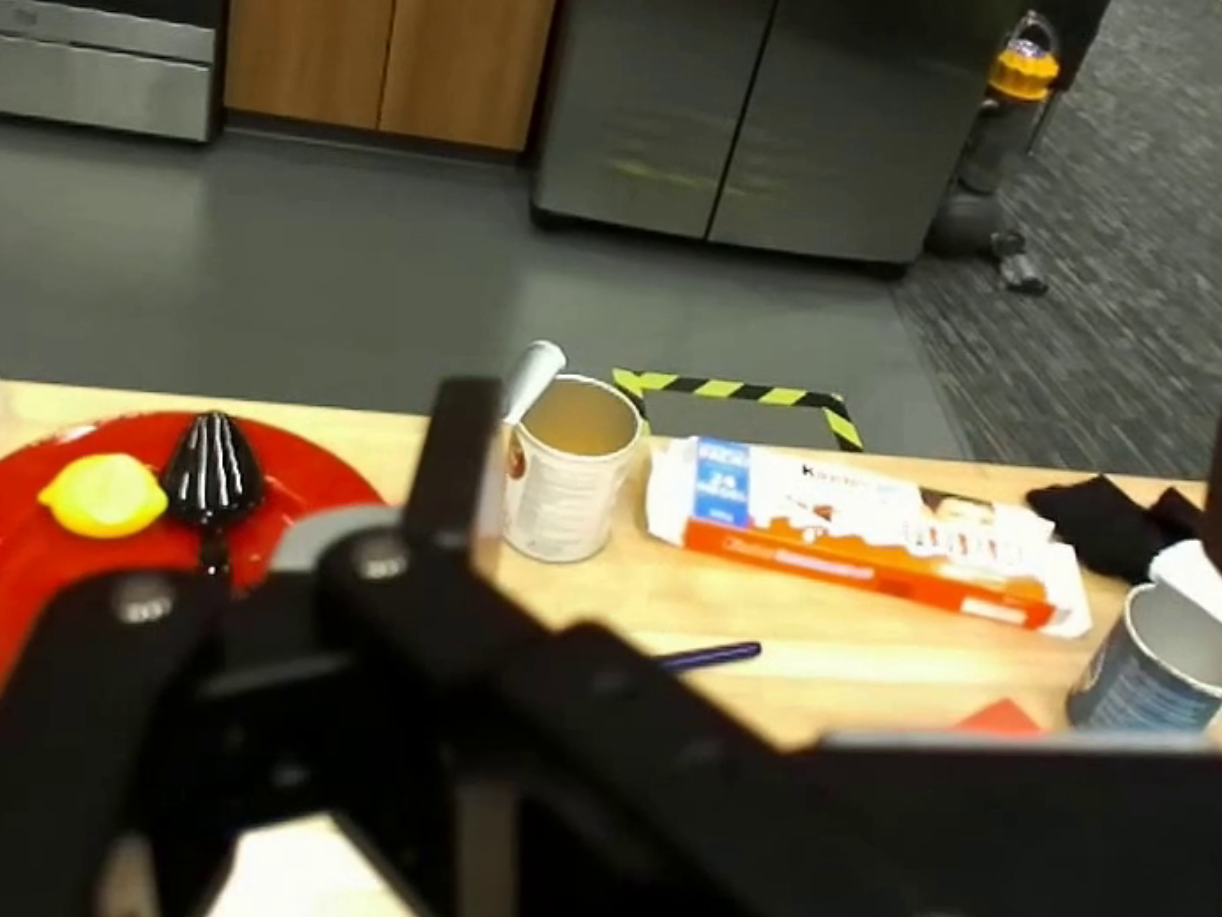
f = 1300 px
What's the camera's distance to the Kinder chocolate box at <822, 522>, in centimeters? 84.6 cm
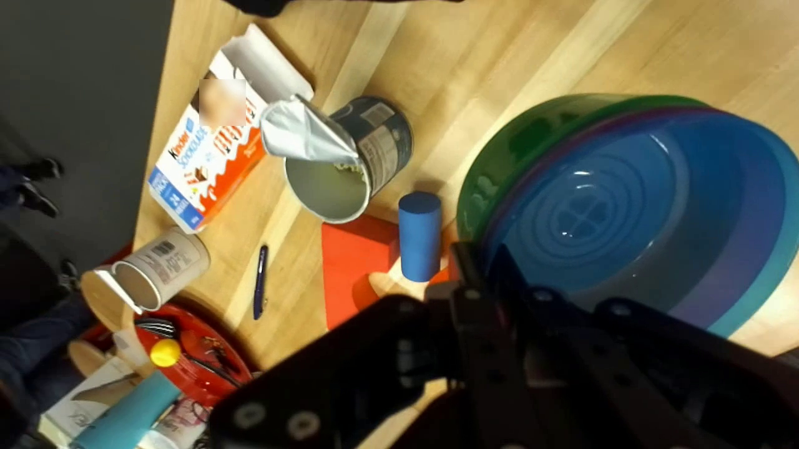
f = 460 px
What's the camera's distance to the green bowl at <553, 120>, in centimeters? 16.0 cm
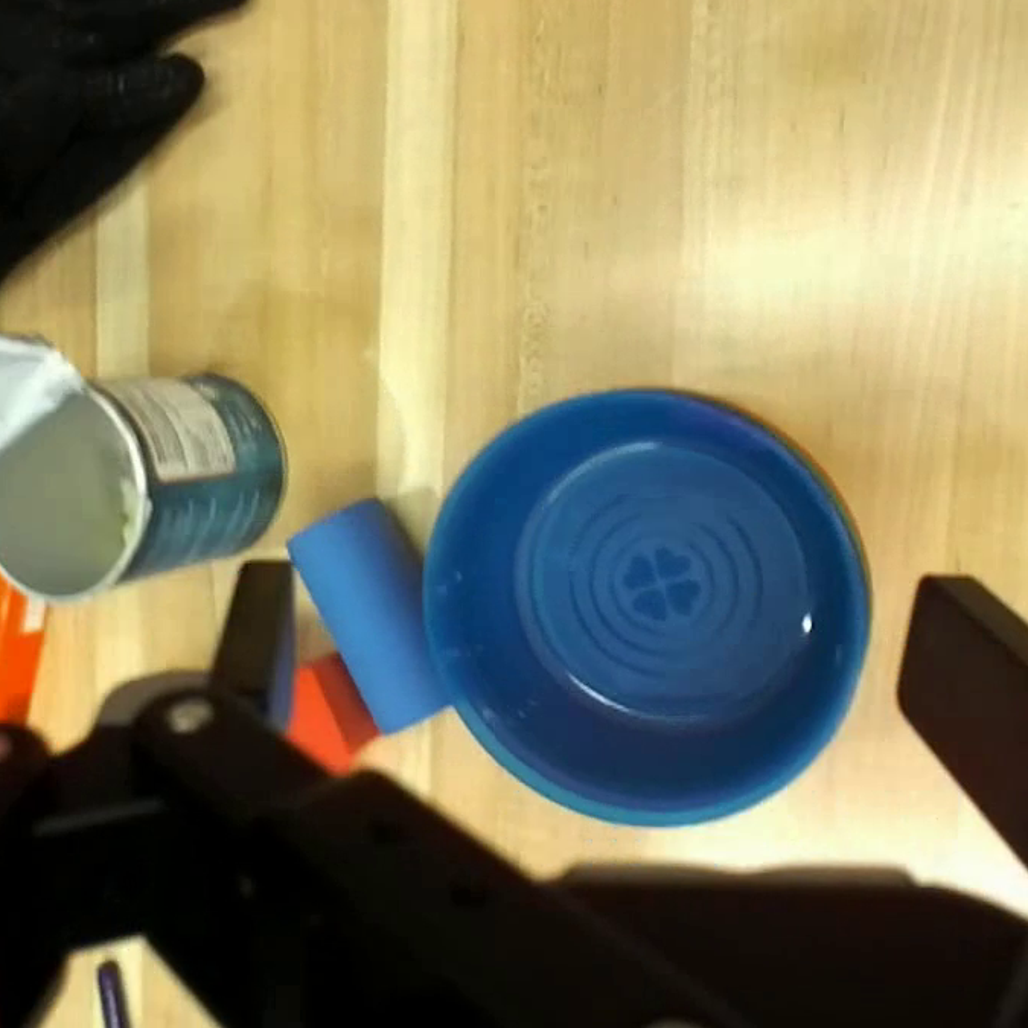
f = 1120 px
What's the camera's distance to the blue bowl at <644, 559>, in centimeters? 33.5 cm
